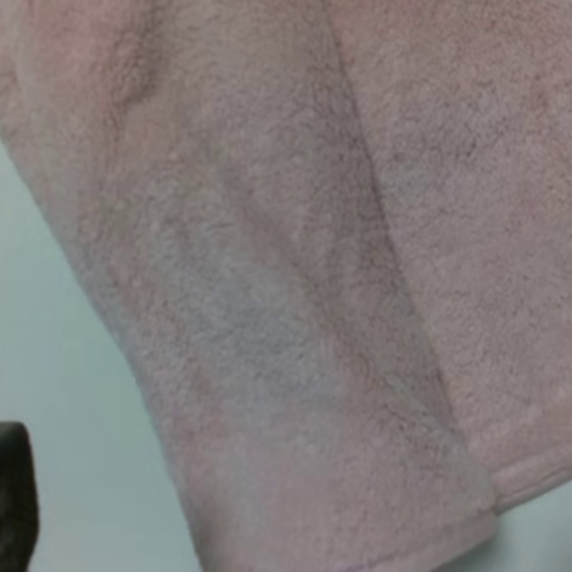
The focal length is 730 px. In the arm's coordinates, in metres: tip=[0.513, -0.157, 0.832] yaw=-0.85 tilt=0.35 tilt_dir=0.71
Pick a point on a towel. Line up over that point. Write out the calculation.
Towel: pixel (303, 257)
Going straight down, the gripper lands at: (305, 393)
Error right in the image ≈ 0.000 m
Error up in the image ≈ 0.035 m
Image right, in the arm's axes = (cos(yaw), sin(yaw)) = (cos(-0.85), sin(-0.85)) = (0.660, -0.751)
Image up, in the arm's axes = (-sin(yaw), cos(yaw)) = (0.751, 0.660)
Move = error right × image right + error up × image up = 0.000 × (0.660, -0.751) + 0.035 × (0.751, 0.660) = (0.026, 0.023) m
Target = tip + move = (0.513, -0.157) + (0.026, 0.023) = (0.539, -0.134) m
Distance to move = √(0.026² + 0.023²) = 0.035 m
Lined up before the move (within 0.02 m)? 0.035 ≥ 0.02, so no
